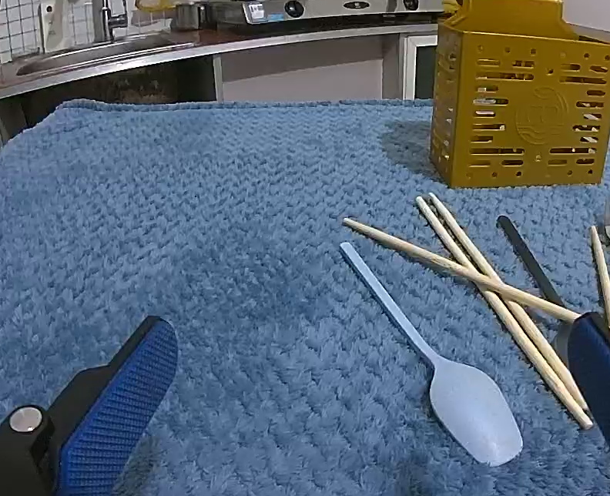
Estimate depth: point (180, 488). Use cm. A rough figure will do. about 17 cm
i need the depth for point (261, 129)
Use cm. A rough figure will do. about 52 cm
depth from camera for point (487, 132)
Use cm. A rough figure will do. about 35 cm
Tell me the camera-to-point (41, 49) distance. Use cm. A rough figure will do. about 130 cm
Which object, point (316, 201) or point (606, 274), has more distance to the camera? point (316, 201)
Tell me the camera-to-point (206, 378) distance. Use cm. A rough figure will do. about 23 cm
